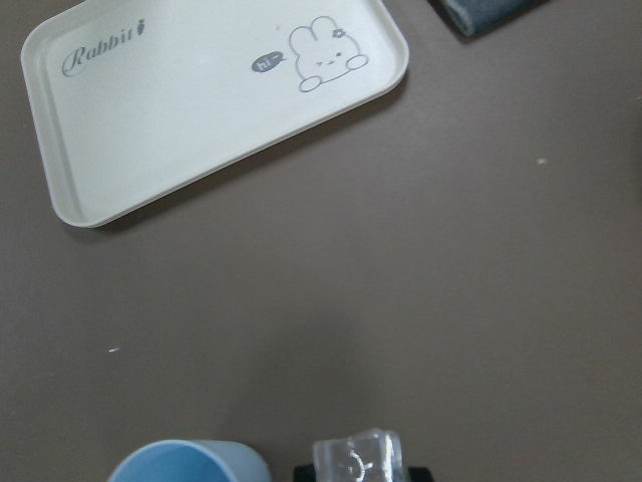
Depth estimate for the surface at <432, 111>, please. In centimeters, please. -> ~35.0 centimeters
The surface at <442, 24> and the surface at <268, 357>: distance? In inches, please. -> ~11.5 inches
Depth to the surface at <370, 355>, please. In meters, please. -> ~0.307 meters
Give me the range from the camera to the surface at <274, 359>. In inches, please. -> ~12.5 inches
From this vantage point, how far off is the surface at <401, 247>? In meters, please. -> ~0.324 meters
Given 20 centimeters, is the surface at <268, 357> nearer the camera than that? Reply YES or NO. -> NO
